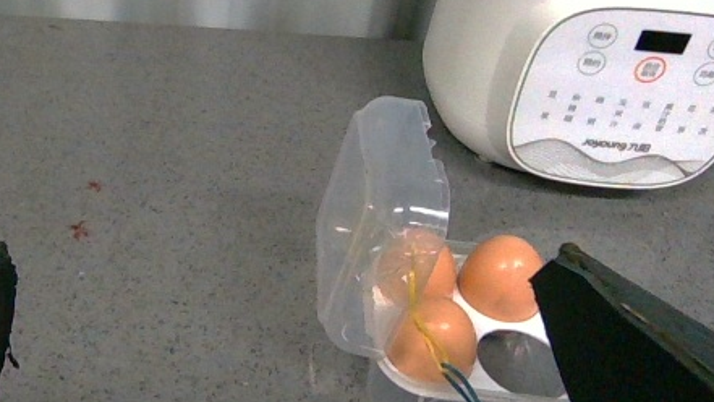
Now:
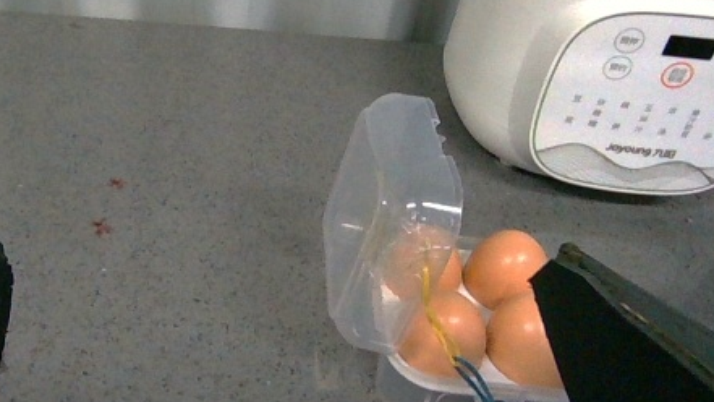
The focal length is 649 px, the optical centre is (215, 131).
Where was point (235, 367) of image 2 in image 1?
[213, 368]
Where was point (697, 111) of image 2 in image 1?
[670, 104]
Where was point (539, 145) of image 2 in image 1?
[516, 140]
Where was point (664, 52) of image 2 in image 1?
[637, 47]
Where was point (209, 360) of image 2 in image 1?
[187, 362]
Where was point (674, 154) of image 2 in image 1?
[649, 148]
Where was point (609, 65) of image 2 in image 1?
[583, 60]
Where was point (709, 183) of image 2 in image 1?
[685, 176]
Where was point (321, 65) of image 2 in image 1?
[302, 64]
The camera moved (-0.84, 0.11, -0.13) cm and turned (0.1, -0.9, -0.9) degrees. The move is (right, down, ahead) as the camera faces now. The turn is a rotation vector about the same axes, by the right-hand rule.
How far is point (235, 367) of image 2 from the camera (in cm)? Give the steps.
Match in image 1: (213, 368)
Lens distortion: small
Corrected for the turn = (213, 368) rotated by (-0.1, 0.9, 0.9) degrees = (219, 369)
Shift in x = 219 - 235 = -16 px
Pixels from centre = 219 - 215 = 4 px
Depth = (focal length * move right - pixels from centre * move ahead) / shift = (649 * (-0.84) - 4 * (-0.13)) / (-16) = (-545.16 - (-0.52)) / (-16) = -544.64 / (-16) = 34.0 cm
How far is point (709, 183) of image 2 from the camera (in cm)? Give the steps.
Match in image 1: (685, 176)
Lens distortion: too large to triangulate
Depth ~ 44.2 cm
